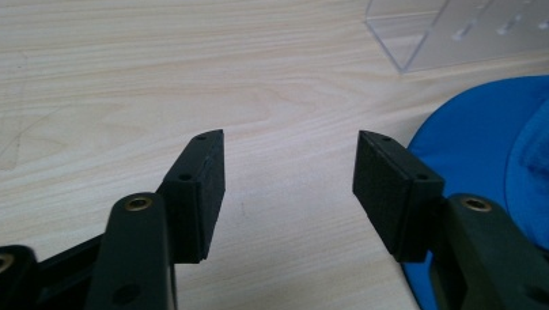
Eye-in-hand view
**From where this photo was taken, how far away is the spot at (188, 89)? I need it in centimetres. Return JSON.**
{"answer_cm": 18.9}

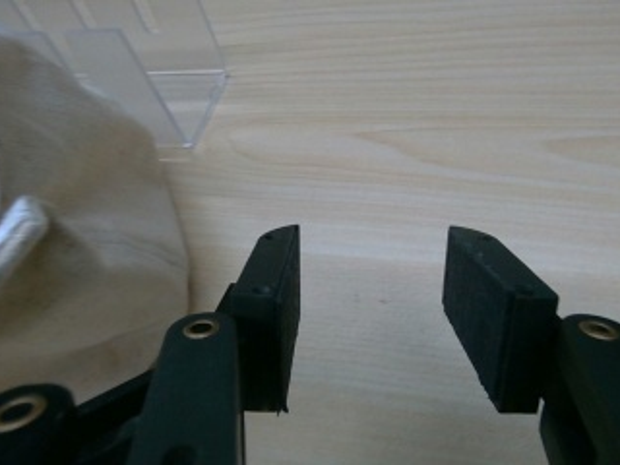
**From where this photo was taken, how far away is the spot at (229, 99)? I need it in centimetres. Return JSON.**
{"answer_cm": 24.5}

